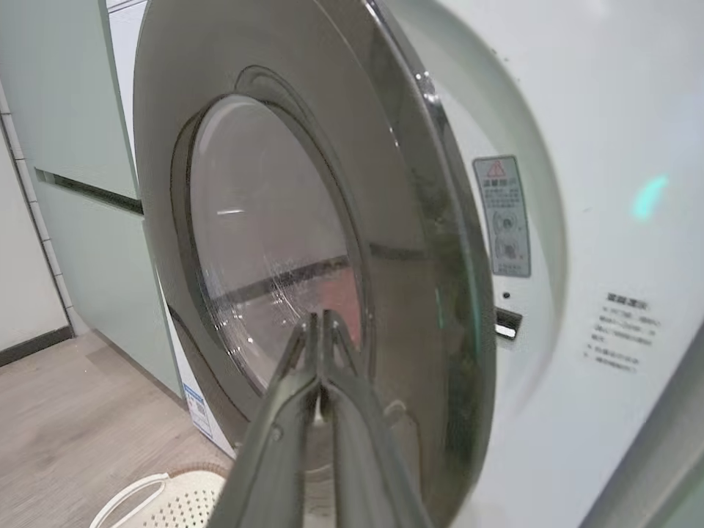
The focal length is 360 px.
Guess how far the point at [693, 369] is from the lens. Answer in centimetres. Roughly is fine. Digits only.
21

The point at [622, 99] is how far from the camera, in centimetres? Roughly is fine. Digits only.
19

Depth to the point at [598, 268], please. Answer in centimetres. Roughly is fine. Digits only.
22

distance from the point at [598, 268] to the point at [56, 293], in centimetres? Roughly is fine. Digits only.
125

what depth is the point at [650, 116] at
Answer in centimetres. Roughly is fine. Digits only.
18

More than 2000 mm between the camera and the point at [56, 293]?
nope

